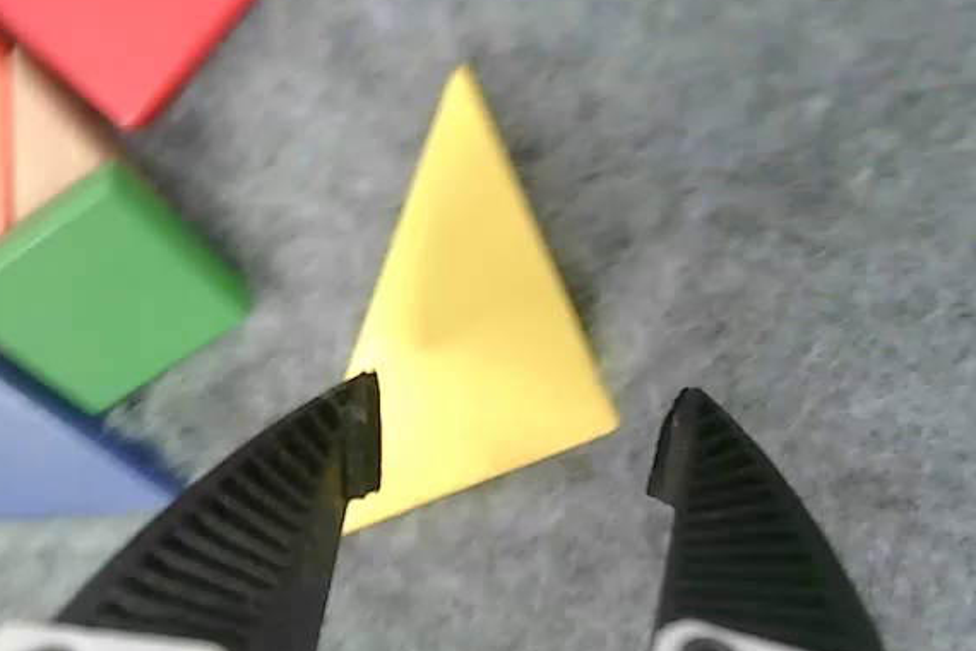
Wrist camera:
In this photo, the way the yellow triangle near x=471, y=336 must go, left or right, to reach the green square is left.
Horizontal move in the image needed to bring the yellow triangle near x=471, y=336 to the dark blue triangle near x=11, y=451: left.
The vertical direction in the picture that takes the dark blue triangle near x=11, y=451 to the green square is up.
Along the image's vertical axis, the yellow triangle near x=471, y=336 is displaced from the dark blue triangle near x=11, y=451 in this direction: up.
